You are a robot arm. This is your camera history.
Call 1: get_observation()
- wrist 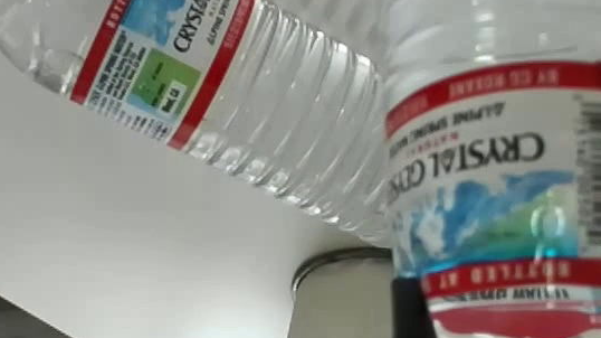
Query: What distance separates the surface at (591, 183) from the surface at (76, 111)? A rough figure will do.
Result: Around 30 centimeters.
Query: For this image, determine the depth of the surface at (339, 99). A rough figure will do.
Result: 30 centimeters or so.
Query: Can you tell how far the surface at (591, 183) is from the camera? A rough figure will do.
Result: About 15 centimeters.
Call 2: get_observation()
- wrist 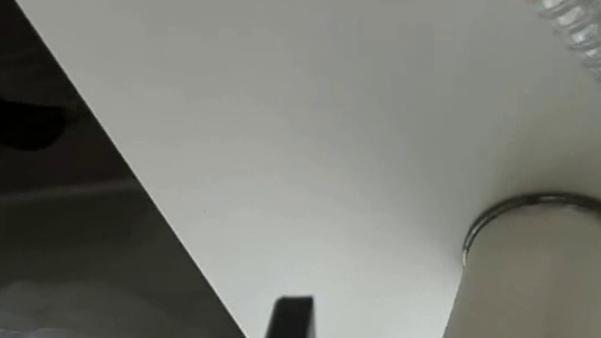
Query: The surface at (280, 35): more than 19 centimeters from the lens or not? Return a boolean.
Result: True
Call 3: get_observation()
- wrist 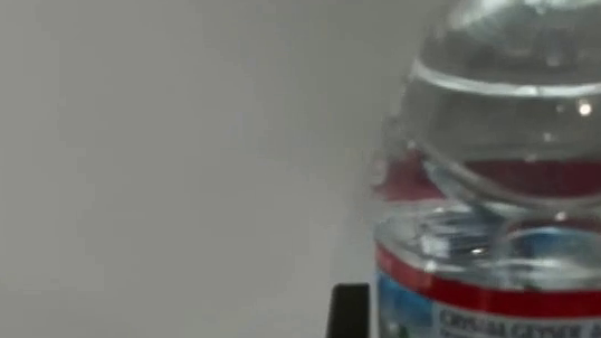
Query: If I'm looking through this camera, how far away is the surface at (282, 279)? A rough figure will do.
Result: Maybe 20 centimeters.
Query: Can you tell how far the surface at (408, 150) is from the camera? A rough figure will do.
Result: Depth: 14 centimeters.
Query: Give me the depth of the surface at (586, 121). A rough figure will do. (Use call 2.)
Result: 42 centimeters or so.
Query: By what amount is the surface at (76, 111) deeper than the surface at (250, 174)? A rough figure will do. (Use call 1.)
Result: It's 10 centimeters deeper.
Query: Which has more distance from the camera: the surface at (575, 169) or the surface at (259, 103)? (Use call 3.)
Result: The surface at (259, 103), it's more distant.
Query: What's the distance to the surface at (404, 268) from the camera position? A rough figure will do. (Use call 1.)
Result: Roughly 17 centimeters.
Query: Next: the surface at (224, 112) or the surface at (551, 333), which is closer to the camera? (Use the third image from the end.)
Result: The closer one is the surface at (551, 333).
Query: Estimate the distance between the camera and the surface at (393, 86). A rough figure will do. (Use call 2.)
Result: Depth: 46 centimeters.
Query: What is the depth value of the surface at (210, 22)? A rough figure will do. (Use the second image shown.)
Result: Its depth is about 48 centimeters.
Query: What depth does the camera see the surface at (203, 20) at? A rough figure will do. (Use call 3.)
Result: Roughly 18 centimeters from the viewpoint.
